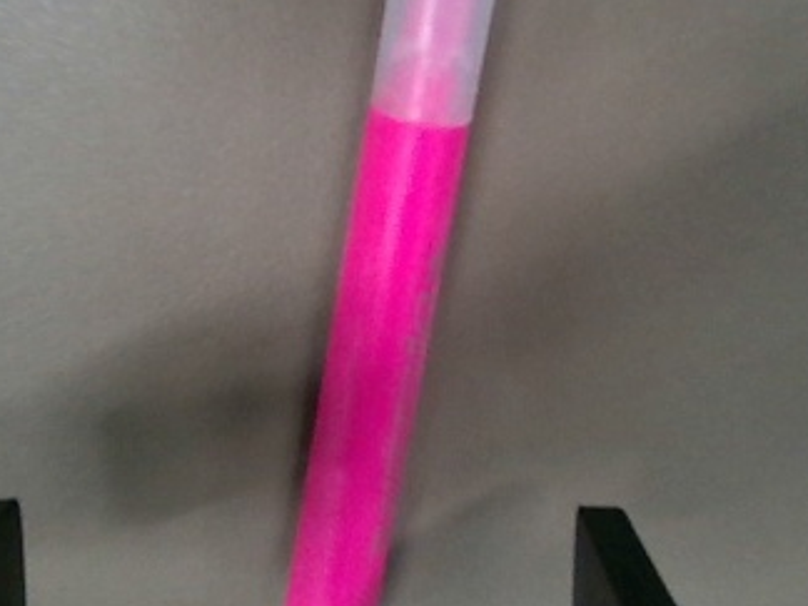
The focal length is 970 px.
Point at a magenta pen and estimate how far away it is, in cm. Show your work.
Pixel: (392, 303)
Endpoints: (340, 261), (441, 279)
Size in the image = √((441 − 340)² + (279 − 261)²) = 103 px
Physical size ≈ 1.5 cm
Distance = focal length × physical size ÷ size in the image = 970 × 1.5 ÷ 103 = 14.1 cm
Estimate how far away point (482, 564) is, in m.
0.17
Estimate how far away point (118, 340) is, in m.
0.16
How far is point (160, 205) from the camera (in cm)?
15.4
